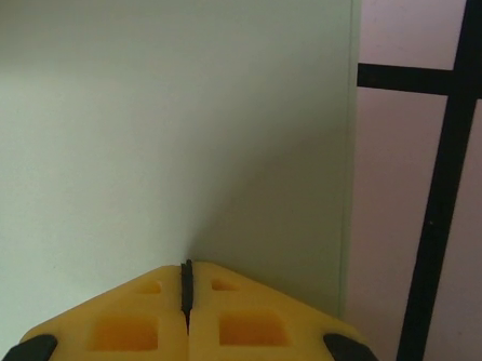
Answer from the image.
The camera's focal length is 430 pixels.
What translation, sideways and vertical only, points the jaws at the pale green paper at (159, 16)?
Left by 6 millimeters, then up by 55 millimeters.
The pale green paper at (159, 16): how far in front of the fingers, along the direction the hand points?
About 20 millimeters.
